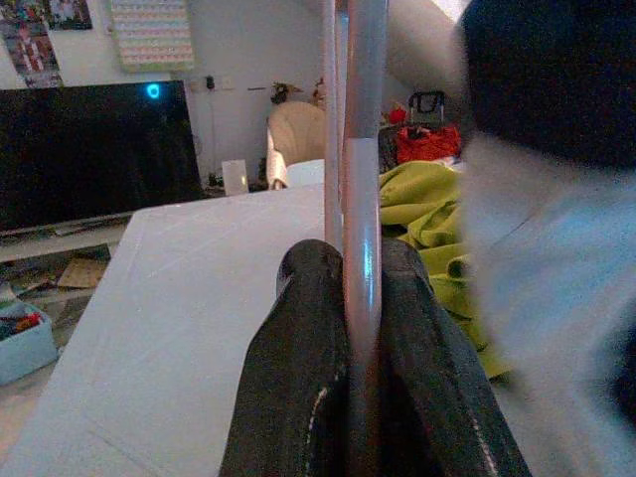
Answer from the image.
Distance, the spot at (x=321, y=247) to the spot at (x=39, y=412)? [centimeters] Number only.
26.1
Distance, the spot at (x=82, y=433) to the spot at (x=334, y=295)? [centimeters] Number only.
23.6
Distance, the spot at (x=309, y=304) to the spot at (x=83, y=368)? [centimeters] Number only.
29.1
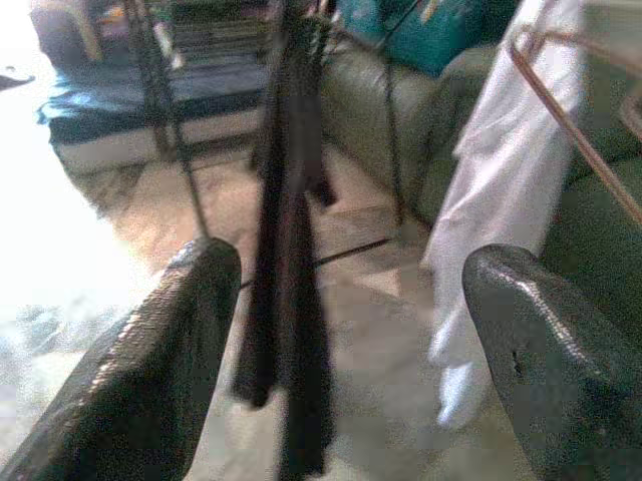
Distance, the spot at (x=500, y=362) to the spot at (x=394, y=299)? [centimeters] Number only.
102.0
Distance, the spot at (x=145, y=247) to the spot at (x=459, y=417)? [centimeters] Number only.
95.4
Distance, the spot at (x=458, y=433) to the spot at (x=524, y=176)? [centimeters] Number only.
57.7
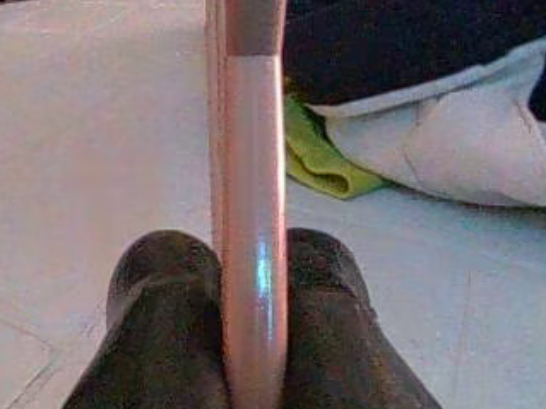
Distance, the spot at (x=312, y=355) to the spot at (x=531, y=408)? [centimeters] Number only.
14.7
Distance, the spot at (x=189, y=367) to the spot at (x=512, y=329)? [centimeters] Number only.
17.7
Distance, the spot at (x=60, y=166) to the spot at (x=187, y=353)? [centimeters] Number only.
29.1
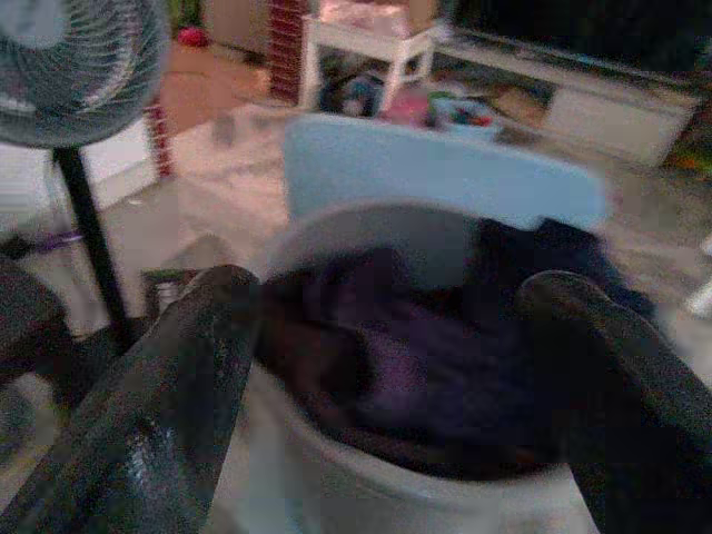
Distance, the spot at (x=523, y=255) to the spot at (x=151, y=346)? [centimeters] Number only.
42.4
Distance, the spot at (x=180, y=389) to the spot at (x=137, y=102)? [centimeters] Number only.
59.8
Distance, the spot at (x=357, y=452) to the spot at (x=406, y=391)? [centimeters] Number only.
5.8
